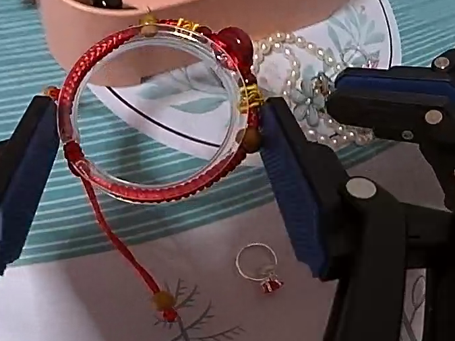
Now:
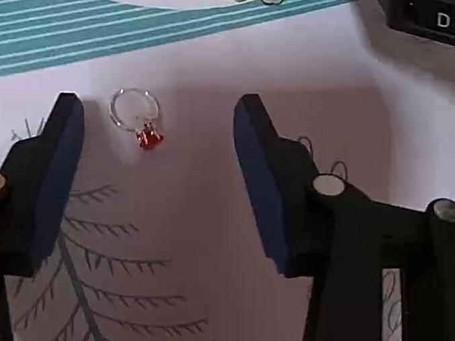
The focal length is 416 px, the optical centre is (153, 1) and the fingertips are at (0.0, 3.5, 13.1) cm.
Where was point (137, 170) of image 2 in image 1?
[262, 312]
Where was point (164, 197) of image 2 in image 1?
[282, 328]
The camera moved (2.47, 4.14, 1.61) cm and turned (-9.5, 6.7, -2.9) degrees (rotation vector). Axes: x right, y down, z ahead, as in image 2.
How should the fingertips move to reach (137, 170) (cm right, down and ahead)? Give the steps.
Match in image 1: (262, 312)
Lens distortion: too large to triangulate
Depth by eye ≈ 12.4 cm
Right of the camera ≈ -0.5 cm
Down from the camera ≈ 5.4 cm
Offset = (right, down, depth) − fingertips = (-0.5, 5.4, 12.4) − (0.0, 3.5, 13.1) = (-0.5, 1.9, -0.7) cm
Is that point where the fingertips would close? maybe
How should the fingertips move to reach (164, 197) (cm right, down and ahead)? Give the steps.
Match in image 1: (282, 328)
Lens distortion: too large to triangulate
Depth by eye ≈ 12.0 cm
Right of the camera ≈ 0.3 cm
Down from the camera ≈ 6.1 cm
Offset = (right, down, depth) − fingertips = (0.3, 6.1, 12.0) − (0.0, 3.5, 13.1) = (0.3, 2.6, -1.1) cm
Is that point where the fingertips would close? no
